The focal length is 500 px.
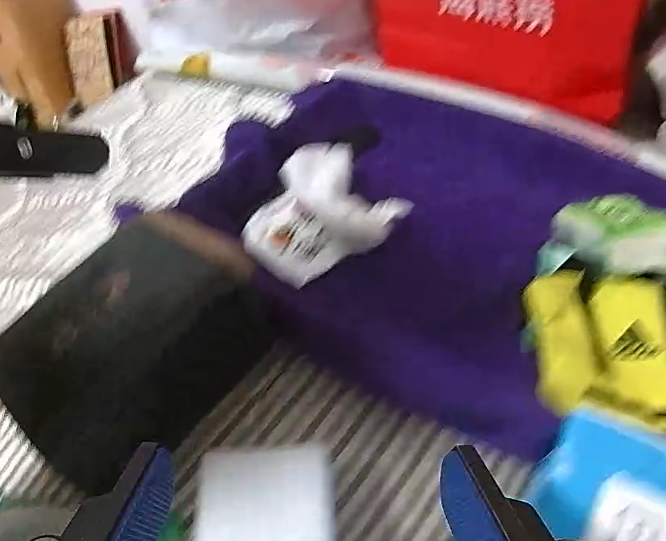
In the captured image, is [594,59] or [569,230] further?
[594,59]

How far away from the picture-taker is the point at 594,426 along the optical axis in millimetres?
143

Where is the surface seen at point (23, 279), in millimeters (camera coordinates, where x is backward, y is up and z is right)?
(-305, -2, -221)

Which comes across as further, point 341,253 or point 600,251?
point 341,253

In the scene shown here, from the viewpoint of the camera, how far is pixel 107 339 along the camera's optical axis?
179 mm

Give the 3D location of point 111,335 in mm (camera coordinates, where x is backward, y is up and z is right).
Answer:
(-181, -24, -87)

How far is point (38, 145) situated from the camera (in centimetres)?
15.0

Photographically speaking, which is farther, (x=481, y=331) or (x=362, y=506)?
(x=481, y=331)

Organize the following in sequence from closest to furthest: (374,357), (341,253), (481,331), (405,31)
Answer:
(374,357), (481,331), (341,253), (405,31)

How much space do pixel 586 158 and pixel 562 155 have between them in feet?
0.056

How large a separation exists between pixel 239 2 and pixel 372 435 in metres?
0.386

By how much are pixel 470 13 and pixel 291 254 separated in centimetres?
26.0

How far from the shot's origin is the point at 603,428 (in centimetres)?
14.2

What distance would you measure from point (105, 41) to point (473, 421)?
33.80 inches

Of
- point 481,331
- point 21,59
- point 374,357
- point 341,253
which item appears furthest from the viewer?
point 21,59

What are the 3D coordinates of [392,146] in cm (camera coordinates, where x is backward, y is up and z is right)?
(-35.5, 9.2, 4.4)

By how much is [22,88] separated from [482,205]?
1.124 metres

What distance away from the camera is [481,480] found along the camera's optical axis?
9.4 centimetres

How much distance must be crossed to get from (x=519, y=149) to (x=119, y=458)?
0.303m

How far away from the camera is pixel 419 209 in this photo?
30.6 cm

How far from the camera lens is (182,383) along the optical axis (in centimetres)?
19.7

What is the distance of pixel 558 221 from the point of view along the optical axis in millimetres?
264

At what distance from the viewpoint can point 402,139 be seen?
0.355 m
